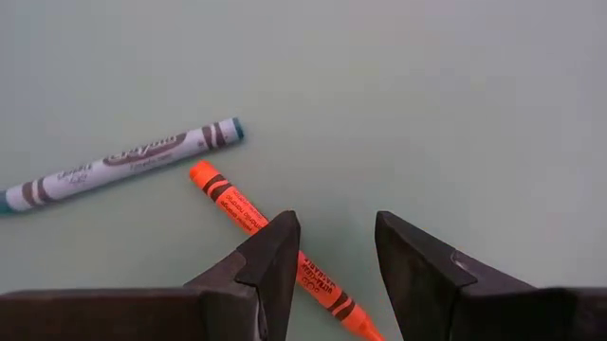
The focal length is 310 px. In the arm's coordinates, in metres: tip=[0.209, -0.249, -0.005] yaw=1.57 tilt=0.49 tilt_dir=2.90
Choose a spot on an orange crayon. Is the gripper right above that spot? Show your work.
Orange crayon: pixel (237, 206)
Where the gripper would land: (333, 226)
Error right in the picture ~ -0.034 m
Error up in the picture ~ 0.007 m
Picture right, in the arm's axes = (cos(yaw), sin(yaw)) = (cos(1.57), sin(1.57)) = (0.001, 1.000)
Picture up, in the arm's axes = (-sin(yaw), cos(yaw)) = (-1.000, 0.001)
Move = error right * picture right + error up * picture up = -0.034 * (0.001, 1.000) + 0.007 * (-1.000, 0.001) = (-0.007, -0.034) m
New position = tip + move = (0.209, -0.249) + (-0.007, -0.034) = (0.202, -0.283) m
Length of the move = sqrt((-0.007)**2 + (-0.034)**2) = 0.035 m
Lined up (within 0.02 m)? 0.035 >= 0.02, so no
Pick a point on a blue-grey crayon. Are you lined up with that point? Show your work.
Blue-grey crayon: pixel (120, 163)
Where the gripper would land: (333, 226)
Error right in the picture ~ -0.077 m
Error up in the picture ~ 0.023 m
Picture right, in the arm's axes = (cos(yaw), sin(yaw)) = (cos(1.57), sin(1.57)) = (0.001, 1.000)
Picture up, in the arm's axes = (-sin(yaw), cos(yaw)) = (-1.000, 0.001)
Move = error right * picture right + error up * picture up = -0.077 * (0.001, 1.000) + 0.023 * (-1.000, 0.001) = (-0.023, -0.077) m
New position = tip + move = (0.209, -0.249) + (-0.023, -0.077) = (0.186, -0.326) m
Length of the move = sqrt((-0.023)**2 + (-0.077)**2) = 0.080 m
Lined up (within 0.02 m)? 0.080 >= 0.02, so no
